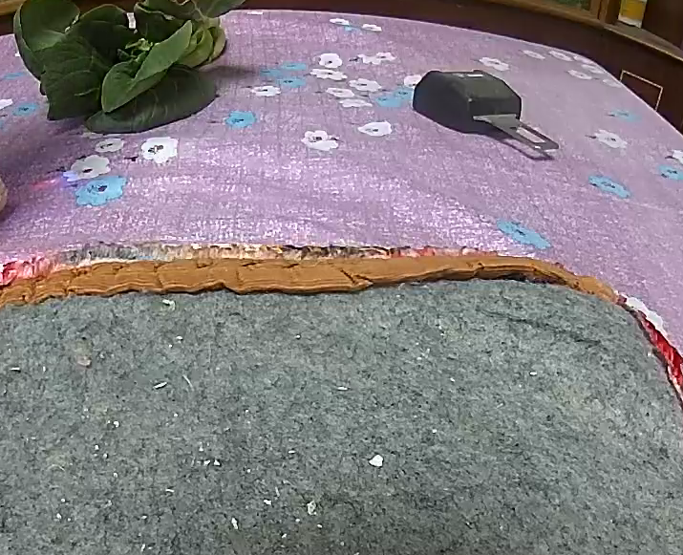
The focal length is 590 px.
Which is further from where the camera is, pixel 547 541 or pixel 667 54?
pixel 667 54

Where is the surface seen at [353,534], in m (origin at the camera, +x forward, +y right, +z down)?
(0.118, 0.003, 0.055)

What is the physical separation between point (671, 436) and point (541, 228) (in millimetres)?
121

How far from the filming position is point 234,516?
11.9 cm

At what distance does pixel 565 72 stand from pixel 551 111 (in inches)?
5.01

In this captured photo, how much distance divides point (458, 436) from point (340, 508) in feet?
0.123

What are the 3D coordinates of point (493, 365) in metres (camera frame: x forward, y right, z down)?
(0.163, 0.043, 0.023)

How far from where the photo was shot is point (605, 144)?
0.357 meters

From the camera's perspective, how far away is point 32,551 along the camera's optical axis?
0.347ft

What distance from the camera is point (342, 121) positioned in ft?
1.065

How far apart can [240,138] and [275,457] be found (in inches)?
7.90

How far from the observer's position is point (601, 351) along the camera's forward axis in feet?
0.522

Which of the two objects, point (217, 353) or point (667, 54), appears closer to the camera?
point (217, 353)

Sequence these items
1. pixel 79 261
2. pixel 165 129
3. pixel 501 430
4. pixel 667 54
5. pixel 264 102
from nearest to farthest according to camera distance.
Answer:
pixel 501 430 → pixel 79 261 → pixel 165 129 → pixel 264 102 → pixel 667 54

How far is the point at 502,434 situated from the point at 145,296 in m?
0.109

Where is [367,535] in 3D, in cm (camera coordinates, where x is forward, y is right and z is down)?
(11.8, 0.6, 5.5)

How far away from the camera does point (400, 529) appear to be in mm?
120

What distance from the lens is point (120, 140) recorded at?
285mm

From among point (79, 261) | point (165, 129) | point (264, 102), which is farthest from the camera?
point (264, 102)

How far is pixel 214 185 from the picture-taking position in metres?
0.246

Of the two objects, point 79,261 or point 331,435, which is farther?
point 79,261

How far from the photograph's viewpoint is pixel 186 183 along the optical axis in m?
0.247

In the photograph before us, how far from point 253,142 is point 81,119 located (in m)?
0.120
